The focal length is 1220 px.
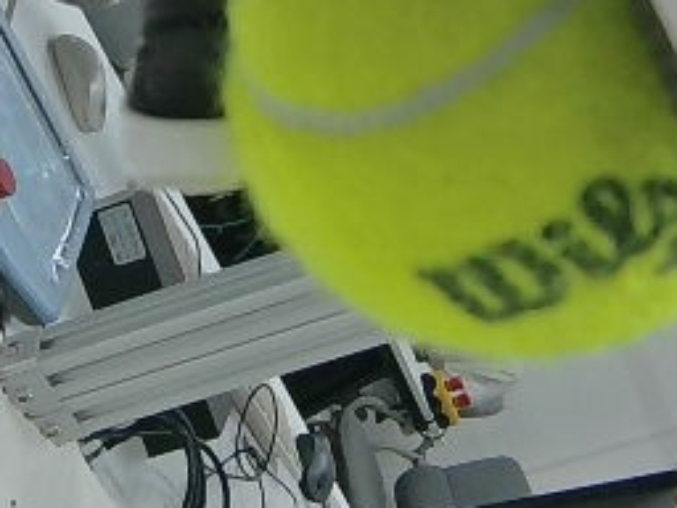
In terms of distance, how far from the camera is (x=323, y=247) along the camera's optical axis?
11.9cm

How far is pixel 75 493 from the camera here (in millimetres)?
703

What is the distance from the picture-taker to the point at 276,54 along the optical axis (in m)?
0.111

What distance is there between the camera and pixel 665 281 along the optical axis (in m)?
0.117

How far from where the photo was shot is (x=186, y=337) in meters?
0.679

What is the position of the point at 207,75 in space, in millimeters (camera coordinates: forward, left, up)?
(171, 18, 25)

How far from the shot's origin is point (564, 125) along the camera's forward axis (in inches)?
4.14

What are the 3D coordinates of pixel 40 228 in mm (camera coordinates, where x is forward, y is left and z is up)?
(910, 224, 18)

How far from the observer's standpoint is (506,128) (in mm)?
106

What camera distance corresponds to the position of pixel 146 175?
0.607 ft

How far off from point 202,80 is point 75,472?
0.575 m

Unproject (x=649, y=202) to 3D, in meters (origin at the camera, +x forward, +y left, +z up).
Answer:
(0.109, -0.027, 0.005)

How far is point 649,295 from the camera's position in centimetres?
11.9

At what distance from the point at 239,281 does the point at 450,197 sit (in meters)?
0.562
